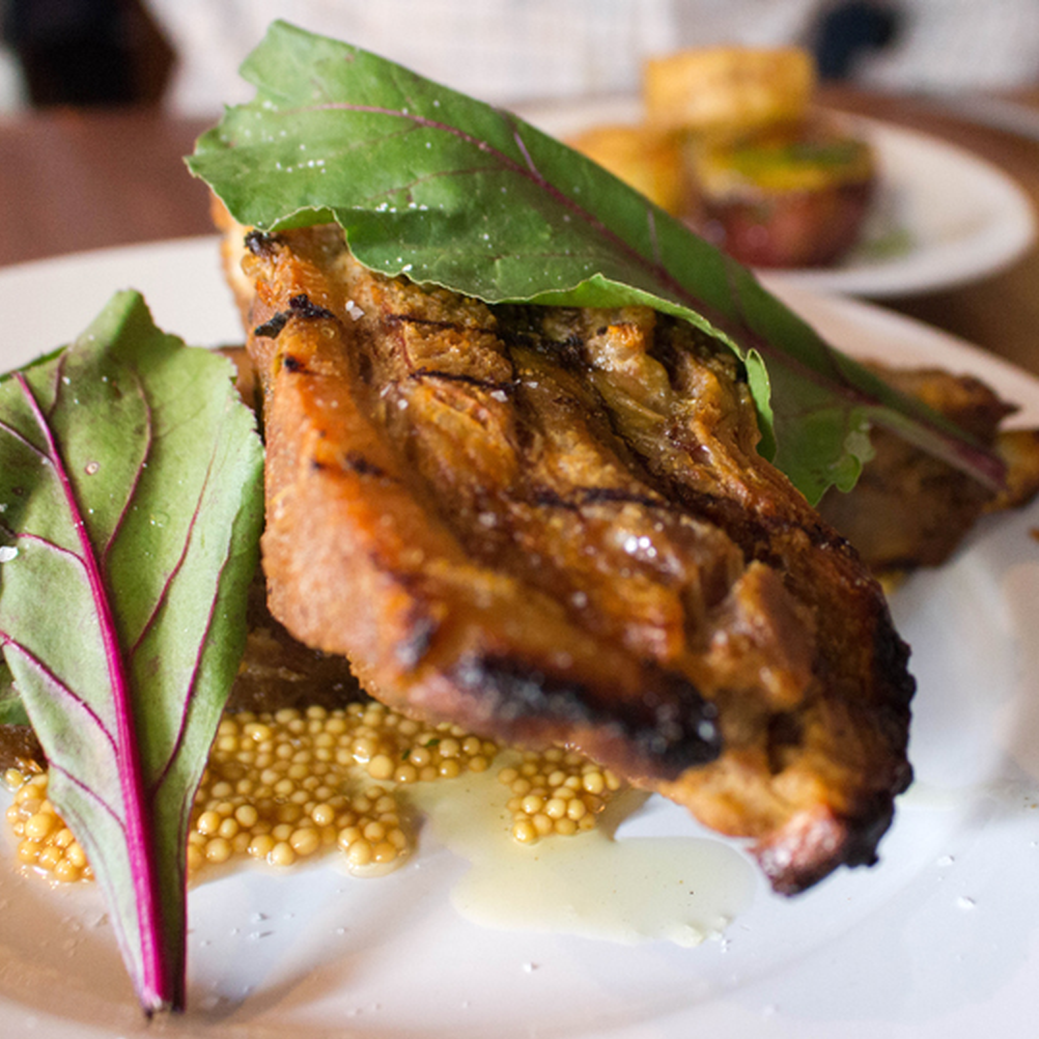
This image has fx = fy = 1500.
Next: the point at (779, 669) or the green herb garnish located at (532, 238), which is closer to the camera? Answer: point at (779, 669)
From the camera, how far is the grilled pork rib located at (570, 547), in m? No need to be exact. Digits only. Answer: 0.18
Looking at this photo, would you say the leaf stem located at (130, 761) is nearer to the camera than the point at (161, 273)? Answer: Yes
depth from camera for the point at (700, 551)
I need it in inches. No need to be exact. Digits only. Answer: 7
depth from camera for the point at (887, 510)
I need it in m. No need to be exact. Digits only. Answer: 0.26
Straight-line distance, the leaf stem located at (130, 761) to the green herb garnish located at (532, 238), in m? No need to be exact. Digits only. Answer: 0.09
